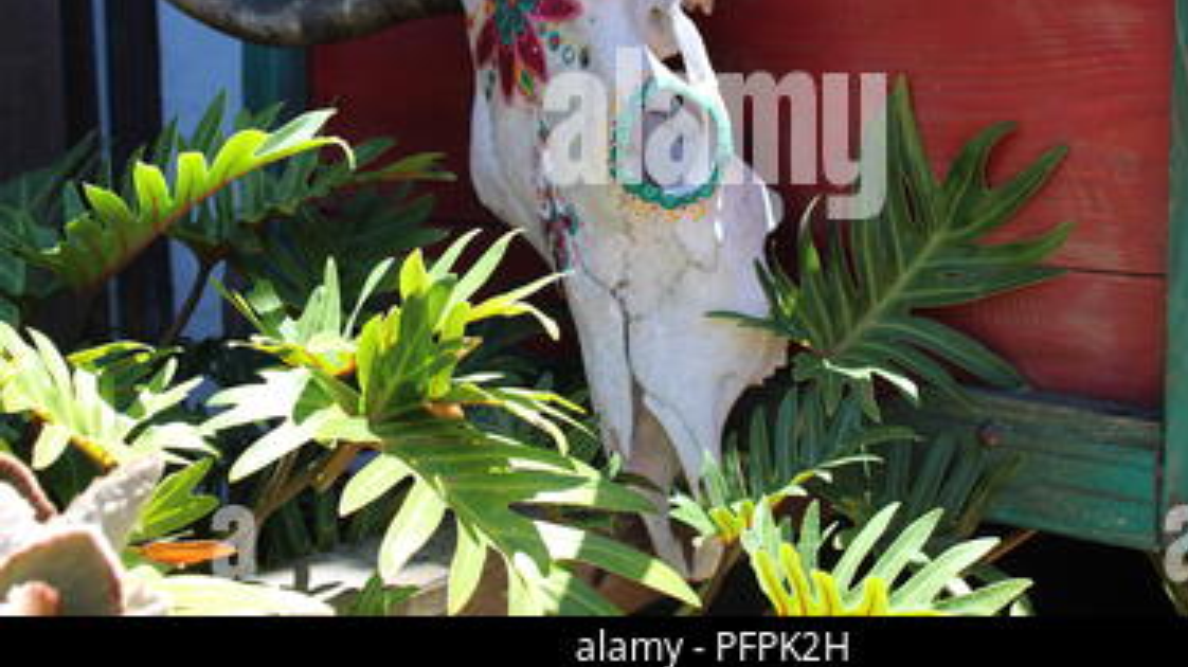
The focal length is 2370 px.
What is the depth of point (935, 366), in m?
1.70
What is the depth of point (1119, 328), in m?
1.67
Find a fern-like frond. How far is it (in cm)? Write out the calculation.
Pixel: (910, 271)
Edge pixels: (805, 379), (1056, 147)
Size in the image = sqrt((1056 - 805)^2 + (379 - 147)^2) = 342 px
Real size ≈ 24.8 cm
Depth = focal length * real size / size in the image = 2370 * 24.8 / 342 = 171.9 cm
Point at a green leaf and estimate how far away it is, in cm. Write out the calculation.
Pixel: (166, 201)
Edge pixels: (39, 265), (331, 112)
Size in the image = sqrt((331 - 39)^2 + (265 - 112)^2) = 330 px
Real size ≈ 24.4 cm
Depth = focal length * real size / size in the image = 2370 * 24.4 / 330 = 175.2 cm
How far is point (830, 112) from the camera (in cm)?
177.9
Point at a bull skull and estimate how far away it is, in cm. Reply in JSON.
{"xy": [586, 26], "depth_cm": 170.0}
